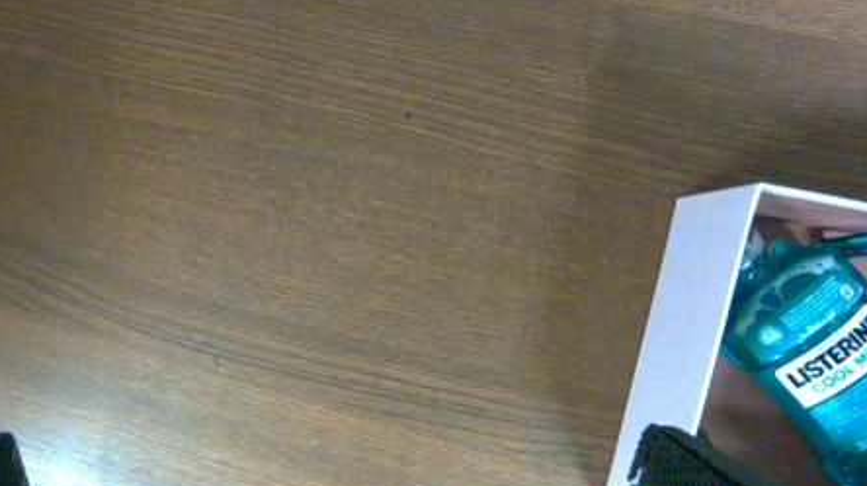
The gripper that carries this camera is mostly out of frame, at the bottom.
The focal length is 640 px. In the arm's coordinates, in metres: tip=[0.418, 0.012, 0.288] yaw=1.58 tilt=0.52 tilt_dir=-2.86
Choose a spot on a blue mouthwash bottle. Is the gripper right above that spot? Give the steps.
Blue mouthwash bottle: at (830, 356)
Going straight down, the gripper lands at: (412, 316)
Error right in the image ~ 0.214 m
Error up in the image ~ -0.014 m
Image right, in the arm's axes = (cos(yaw), sin(yaw)) = (cos(1.58), sin(1.58)) = (-0.009, 1.000)
Image up, in the arm's axes = (-sin(yaw), cos(yaw)) = (-1.000, -0.009)
Move = error right * image right + error up * image up = 0.214 * (-0.009, 1.000) + (-0.014) * (-1.000, -0.009) = (0.012, 0.214) m
Goal = tip + move = (0.418, 0.012) + (0.012, 0.214) = (0.430, 0.226) m
Length of the move = sqrt(0.012**2 + 0.214**2) = 0.214 m
Lined up (within 0.02 m)? 0.214 >= 0.02, so no
